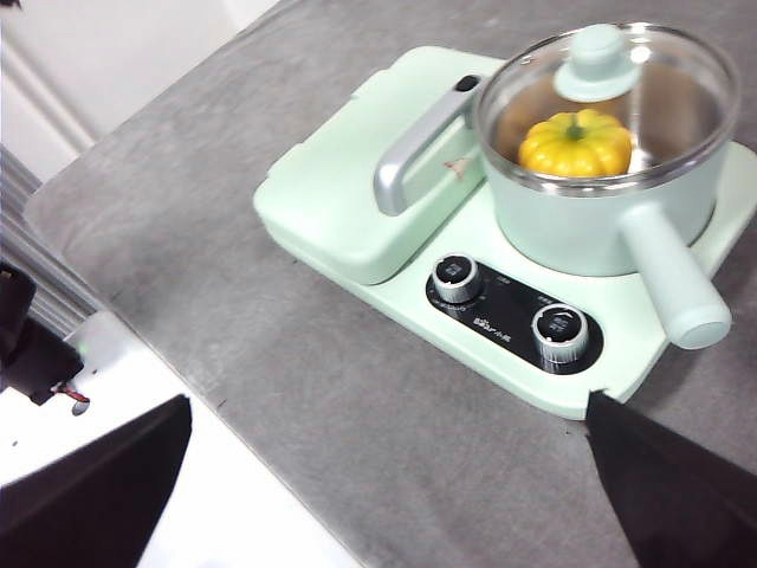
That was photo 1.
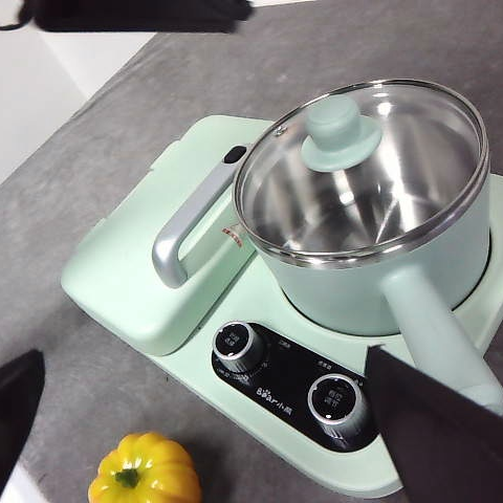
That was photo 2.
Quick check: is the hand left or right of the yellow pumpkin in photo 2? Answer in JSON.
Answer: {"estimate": "right"}
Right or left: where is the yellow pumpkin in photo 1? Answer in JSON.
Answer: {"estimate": "right"}
